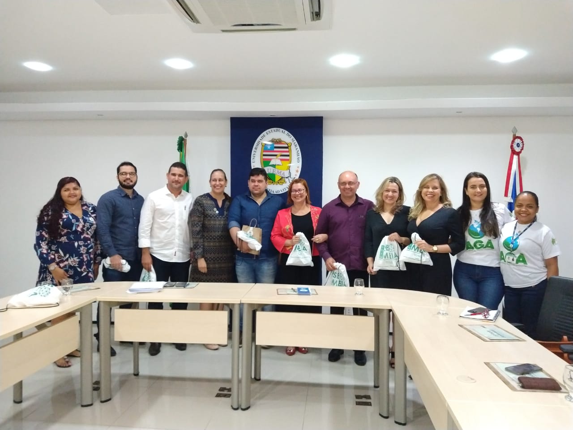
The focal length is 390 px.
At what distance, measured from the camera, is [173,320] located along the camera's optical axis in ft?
8.74

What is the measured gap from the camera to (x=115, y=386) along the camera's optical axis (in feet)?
9.73

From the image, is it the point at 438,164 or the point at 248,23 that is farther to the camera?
the point at 438,164

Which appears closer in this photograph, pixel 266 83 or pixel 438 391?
pixel 438 391

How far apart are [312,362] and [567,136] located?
3.65 meters

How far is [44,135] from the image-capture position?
4750 millimetres

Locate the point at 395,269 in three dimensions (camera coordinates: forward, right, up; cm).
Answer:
(316, 88, -44)

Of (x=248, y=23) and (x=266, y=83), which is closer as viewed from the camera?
(x=248, y=23)

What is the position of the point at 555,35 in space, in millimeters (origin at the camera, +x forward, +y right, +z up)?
(2910, 2009, 1343)

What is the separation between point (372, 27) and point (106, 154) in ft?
11.3

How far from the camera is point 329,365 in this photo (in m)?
3.38

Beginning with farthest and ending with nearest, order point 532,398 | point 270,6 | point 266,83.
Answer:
point 266,83
point 270,6
point 532,398

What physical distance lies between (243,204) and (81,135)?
246 centimetres

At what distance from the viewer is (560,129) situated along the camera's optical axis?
14.0 feet

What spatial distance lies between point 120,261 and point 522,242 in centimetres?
332

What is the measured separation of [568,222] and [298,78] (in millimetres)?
3331

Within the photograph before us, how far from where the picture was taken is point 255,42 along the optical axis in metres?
3.09

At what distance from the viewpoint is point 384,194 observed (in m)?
3.29

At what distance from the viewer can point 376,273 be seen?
3301 mm

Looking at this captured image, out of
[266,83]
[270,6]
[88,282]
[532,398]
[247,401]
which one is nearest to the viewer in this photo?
[532,398]

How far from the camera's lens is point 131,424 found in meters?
2.42

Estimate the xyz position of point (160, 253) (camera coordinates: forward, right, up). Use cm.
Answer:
(370, -119, -37)

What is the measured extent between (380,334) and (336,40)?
2.20m
